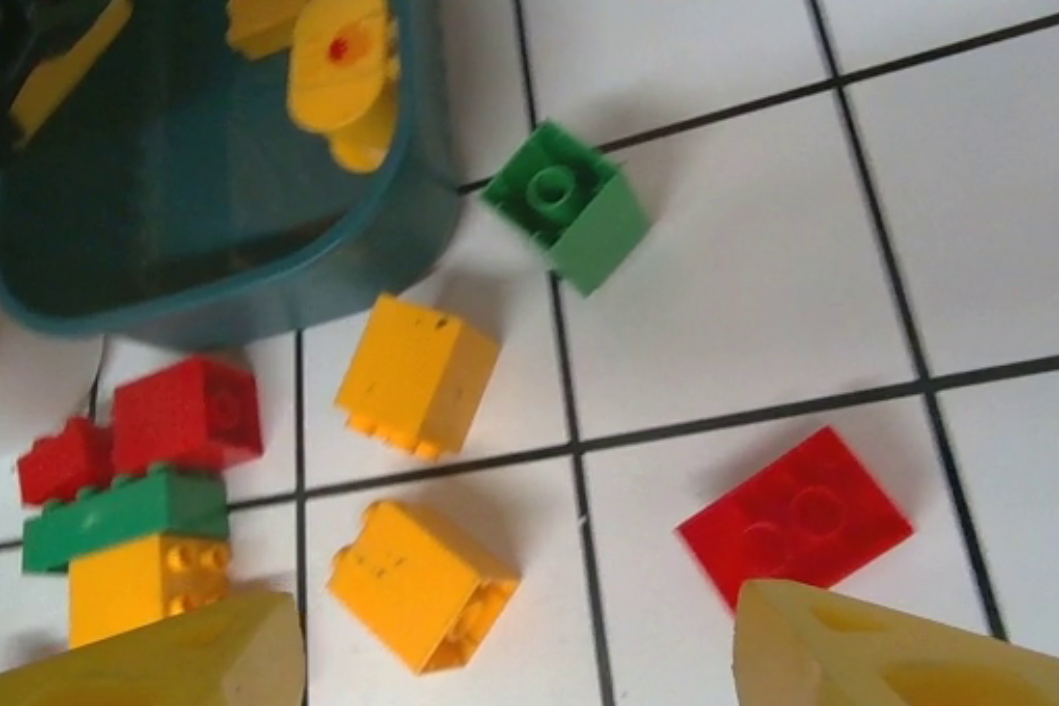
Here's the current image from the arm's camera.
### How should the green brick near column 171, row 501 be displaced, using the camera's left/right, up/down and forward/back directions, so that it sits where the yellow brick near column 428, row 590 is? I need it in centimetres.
8.8cm to the right, 1.4cm down, 4.6cm back

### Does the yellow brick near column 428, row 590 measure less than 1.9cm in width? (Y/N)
N

